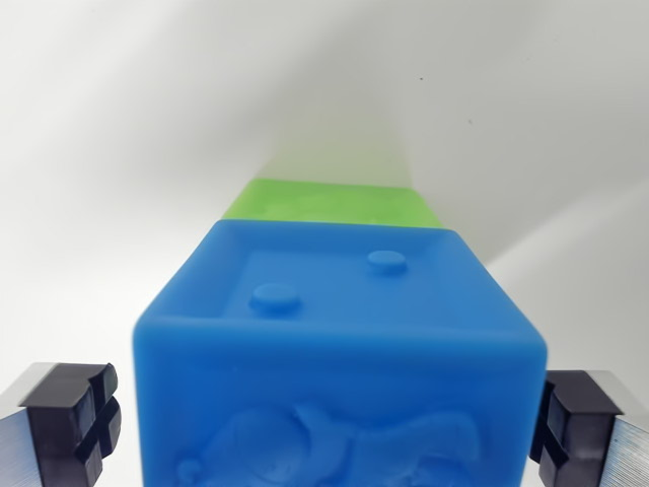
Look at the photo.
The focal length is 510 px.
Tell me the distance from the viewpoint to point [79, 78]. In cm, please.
15.8 cm.

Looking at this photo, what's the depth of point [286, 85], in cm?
15.8 cm.

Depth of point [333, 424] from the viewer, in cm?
7.4 cm.

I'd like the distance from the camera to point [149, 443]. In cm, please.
7.4 cm.

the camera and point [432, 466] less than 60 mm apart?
No.

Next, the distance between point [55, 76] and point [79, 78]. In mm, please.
7 mm.

